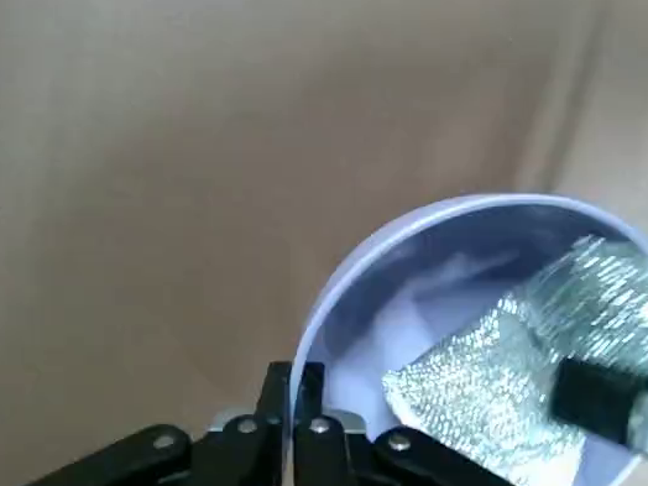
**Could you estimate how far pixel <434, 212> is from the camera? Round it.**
5 inches

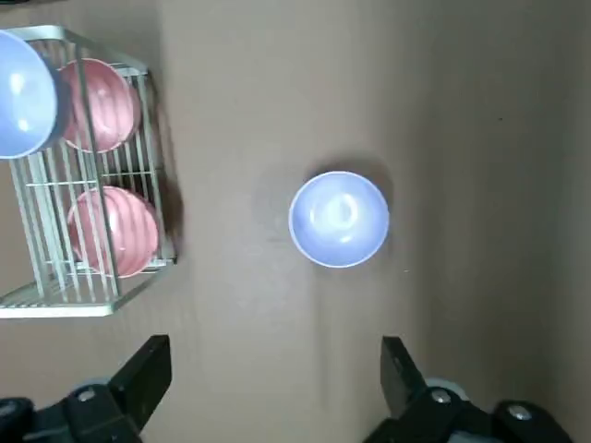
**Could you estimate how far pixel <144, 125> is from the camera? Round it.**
21 inches

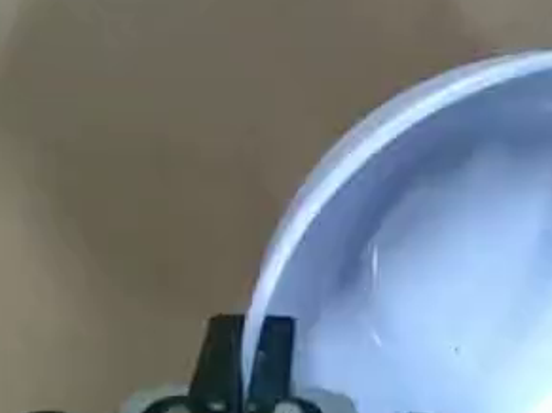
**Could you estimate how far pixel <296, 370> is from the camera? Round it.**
7 inches

